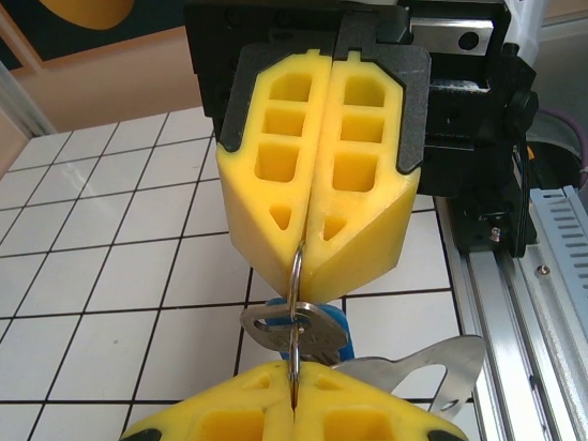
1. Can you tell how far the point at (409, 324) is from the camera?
That's 0.374 m.
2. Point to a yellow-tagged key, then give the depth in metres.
This photo doesn't show any yellow-tagged key.
